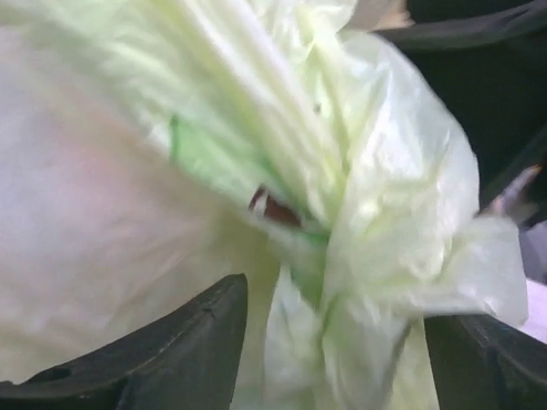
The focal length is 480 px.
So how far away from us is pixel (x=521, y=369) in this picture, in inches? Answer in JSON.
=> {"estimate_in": 2.8}
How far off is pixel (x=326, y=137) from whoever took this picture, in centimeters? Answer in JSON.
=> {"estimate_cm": 11.9}
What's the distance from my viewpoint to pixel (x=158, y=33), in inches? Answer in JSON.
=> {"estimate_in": 5.0}
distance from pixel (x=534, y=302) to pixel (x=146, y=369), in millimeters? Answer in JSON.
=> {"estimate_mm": 349}
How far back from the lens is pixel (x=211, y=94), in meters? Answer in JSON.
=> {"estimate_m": 0.125}
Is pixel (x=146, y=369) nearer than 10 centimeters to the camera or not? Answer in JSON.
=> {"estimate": true}
